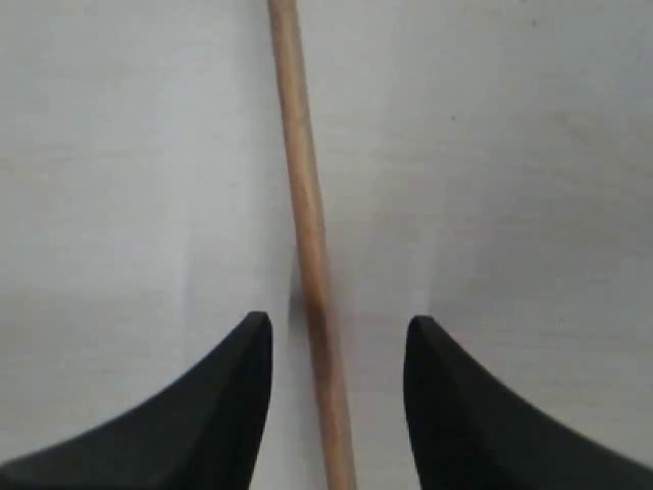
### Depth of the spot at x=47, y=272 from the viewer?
Its depth is about 14 centimetres.

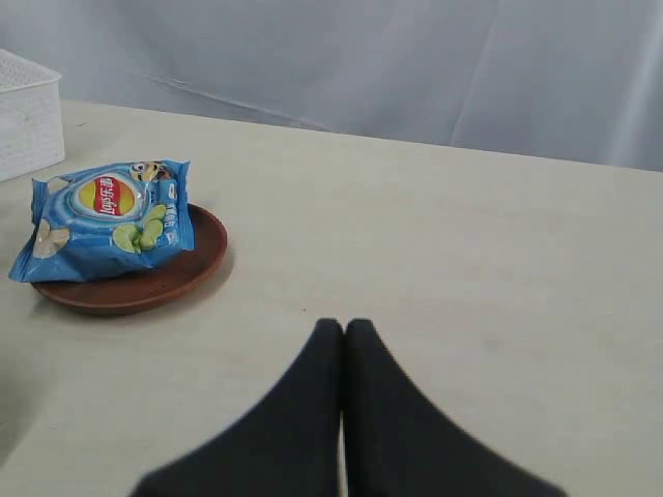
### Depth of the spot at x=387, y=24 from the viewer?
Its depth is about 77 centimetres.

